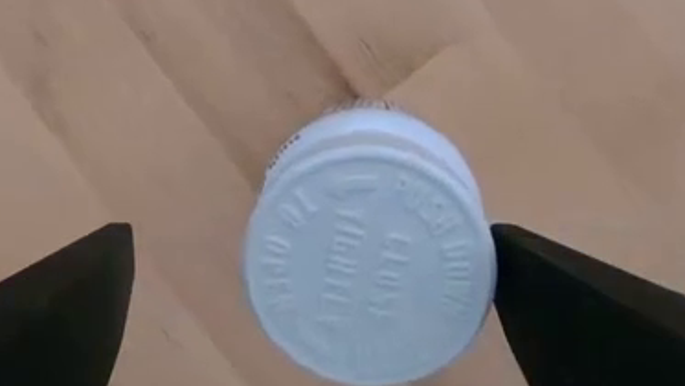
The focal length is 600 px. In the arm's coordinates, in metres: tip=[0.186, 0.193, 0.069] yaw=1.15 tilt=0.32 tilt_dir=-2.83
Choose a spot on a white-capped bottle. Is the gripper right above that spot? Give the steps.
White-capped bottle: pixel (368, 247)
Spot straight below the gripper: (317, 245)
Offset right in the picture ≈ 0.010 m
Offset up in the picture ≈ 0.003 m
Picture right, in the arm's axes = (cos(yaw), sin(yaw)) = (cos(1.15), sin(1.15)) = (0.408, 0.913)
Picture up, in the arm's axes = (-sin(yaw), cos(yaw)) = (-0.913, 0.408)
Move = offset right · picture right + offset up · picture up = 0.010 · (0.408, 0.913) + 0.003 · (-0.913, 0.408) = (0.001, 0.010) m
Goal = tip + move = (0.186, 0.193) + (0.001, 0.010) = (0.187, 0.203) m
Distance to move = √(0.001² + 0.010²) = 0.010 m
Lined up (within 0.02 m)? 0.010 < 0.02, so yes
